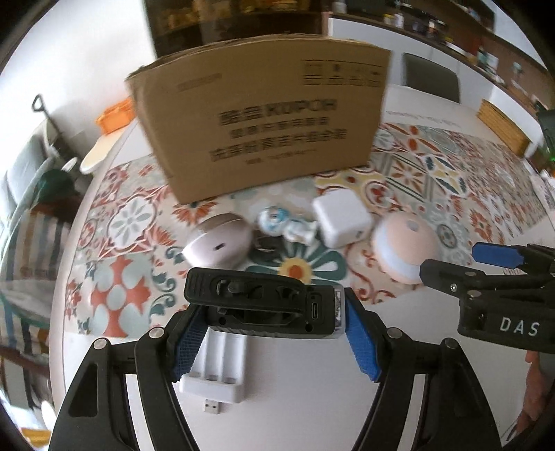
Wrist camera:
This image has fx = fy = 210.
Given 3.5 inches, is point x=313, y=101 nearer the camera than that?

no

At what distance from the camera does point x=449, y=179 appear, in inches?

9.4

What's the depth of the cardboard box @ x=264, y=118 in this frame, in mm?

160

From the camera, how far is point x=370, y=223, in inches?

6.7

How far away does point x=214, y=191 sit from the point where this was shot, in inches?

8.5

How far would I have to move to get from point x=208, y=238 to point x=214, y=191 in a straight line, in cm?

7.0

